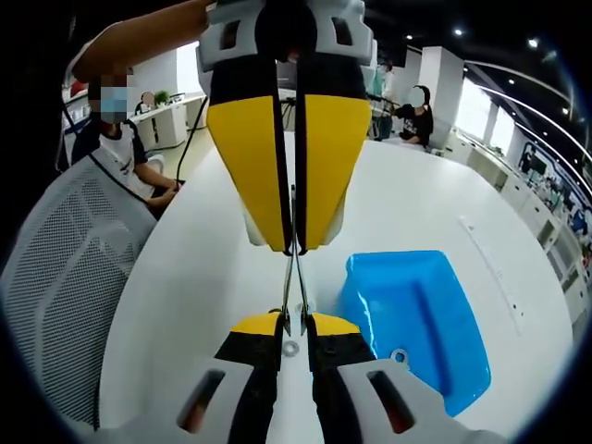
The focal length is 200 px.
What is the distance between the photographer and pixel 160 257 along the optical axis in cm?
20.6

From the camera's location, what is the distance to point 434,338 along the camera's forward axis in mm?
146

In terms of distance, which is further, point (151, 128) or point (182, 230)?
point (151, 128)

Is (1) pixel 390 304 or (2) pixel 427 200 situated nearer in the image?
(1) pixel 390 304

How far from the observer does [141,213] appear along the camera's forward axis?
22.8 cm

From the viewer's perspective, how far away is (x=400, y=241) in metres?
0.259

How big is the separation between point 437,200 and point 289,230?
45.6 cm

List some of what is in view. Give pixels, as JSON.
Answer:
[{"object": "tweezers", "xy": [302, 283]}]

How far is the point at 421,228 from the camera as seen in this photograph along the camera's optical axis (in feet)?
0.937

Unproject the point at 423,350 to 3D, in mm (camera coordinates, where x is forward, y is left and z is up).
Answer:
(139, -127, -126)

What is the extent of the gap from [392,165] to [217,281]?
510 millimetres

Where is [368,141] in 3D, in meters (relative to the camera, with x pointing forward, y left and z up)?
(0.640, -0.258, 0.313)

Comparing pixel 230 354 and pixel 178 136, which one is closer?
pixel 230 354

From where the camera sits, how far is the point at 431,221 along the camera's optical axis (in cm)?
30.5

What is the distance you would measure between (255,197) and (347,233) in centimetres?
22.8

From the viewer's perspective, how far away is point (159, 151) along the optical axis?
253.8 centimetres

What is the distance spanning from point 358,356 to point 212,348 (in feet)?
0.464

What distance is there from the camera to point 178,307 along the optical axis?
0.534 ft
